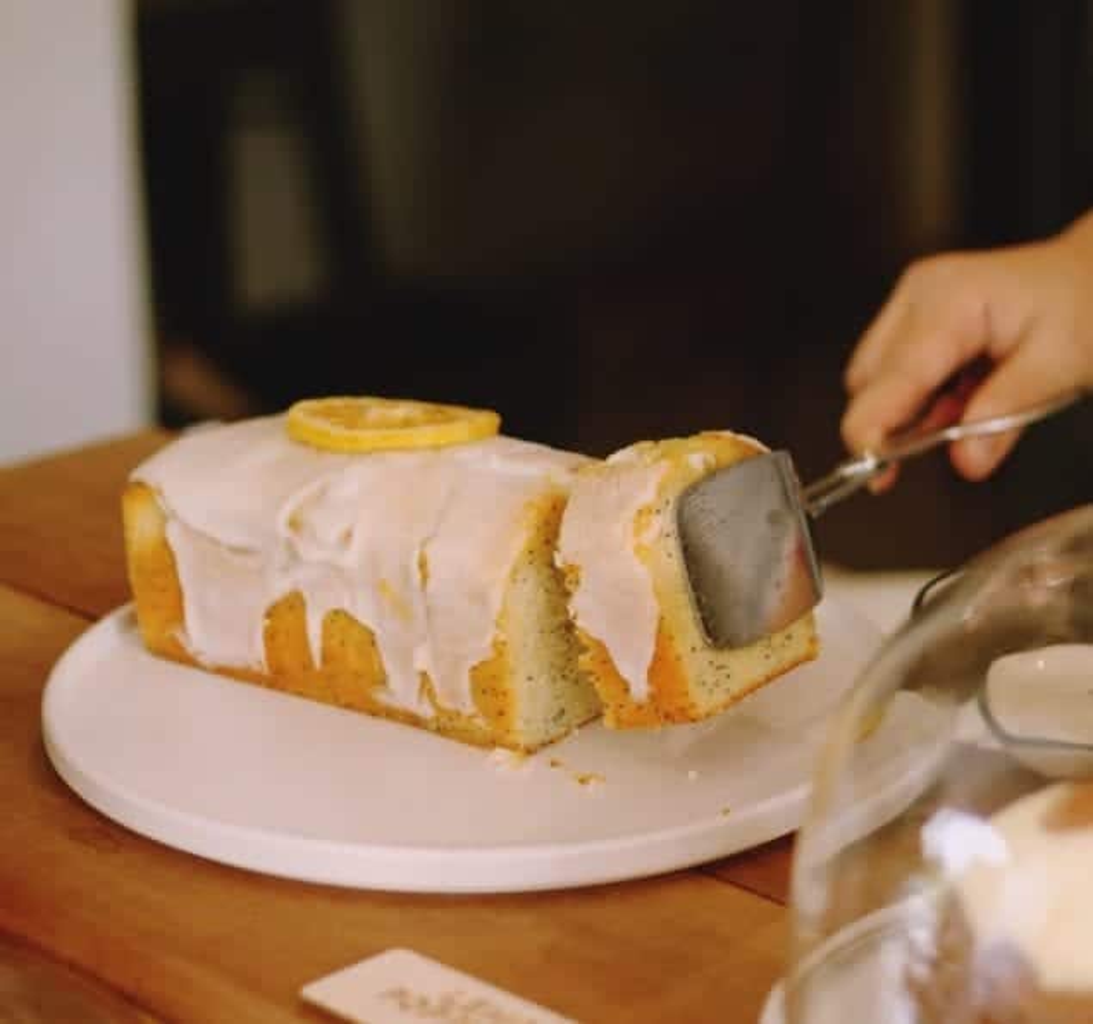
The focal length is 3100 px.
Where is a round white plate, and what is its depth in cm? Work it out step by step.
Location: (422, 777)
Edge pixels: (50, 756), (801, 790)
Span in the image = √((801 - 50)² + (790 - 756)²) = 752 px
Physical span ≈ 22.9 cm
Distance = focal length × physical span / span in the image = 3100 × 22.9 / 752 = 94.4 cm
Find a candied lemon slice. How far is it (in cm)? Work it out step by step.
Location: (386, 424)
Edge pixels: (286, 422), (500, 424)
Span in the image = √((500 - 286)² + (424 - 422)²) = 214 px
Physical span ≈ 7.1 cm
Distance = focal length × physical span / span in the image = 3100 × 7.1 / 214 = 102.9 cm
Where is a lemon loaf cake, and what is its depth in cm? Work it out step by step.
Location: (367, 568)
Edge pixels: (123, 506), (570, 627)
Span in the image = √((570 - 123)² + (627 - 506)²) = 463 px
Physical span ≈ 15.0 cm
Distance = focal length × physical span / span in the image = 3100 × 15.0 / 463 = 100.4 cm
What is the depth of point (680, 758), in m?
0.954
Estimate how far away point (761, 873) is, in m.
0.898
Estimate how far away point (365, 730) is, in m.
0.989
